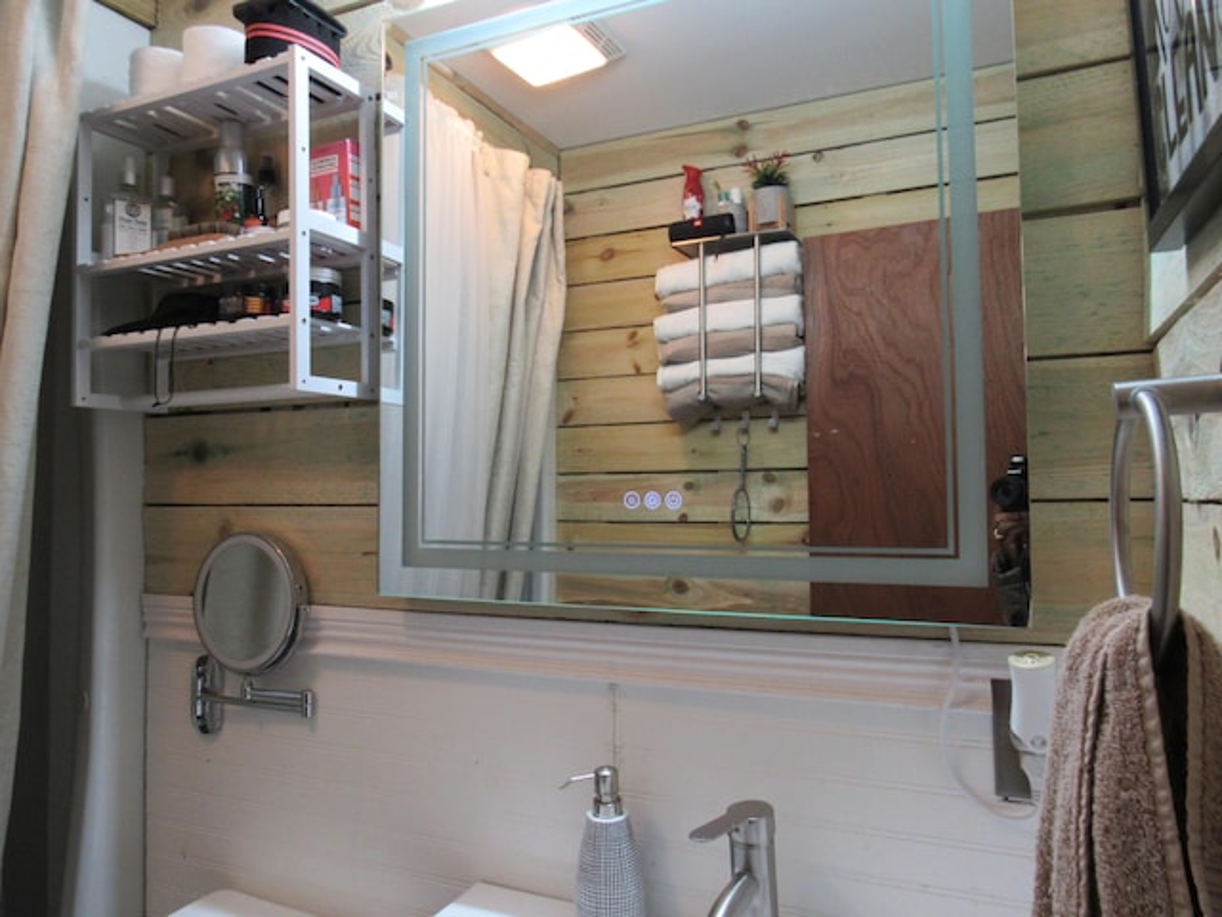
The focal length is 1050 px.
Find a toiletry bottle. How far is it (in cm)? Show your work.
Position in the image: (231, 174)
Endpoints: (230, 121), (233, 222)
Apparent span = sqrt((233 - 230)^2 + (222 - 121)^2) = 101 px
Actual span ≈ 13.3 cm
Depth = focal length * actual span / apparent span = 1050 * 13.3 / 101 = 138.3 cm
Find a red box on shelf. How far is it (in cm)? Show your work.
Position in the image: (337, 180)
Endpoints: (333, 144), (342, 222)
Apparent span = sqrt((342 - 333)^2 + (222 - 144)^2) = 79 px
Actual span ≈ 10.0 cm
Depth = focal length * actual span / apparent span = 1050 * 10.0 / 79 = 132.9 cm
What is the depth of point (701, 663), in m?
1.151
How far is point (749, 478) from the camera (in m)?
1.126
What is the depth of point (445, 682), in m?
1.310
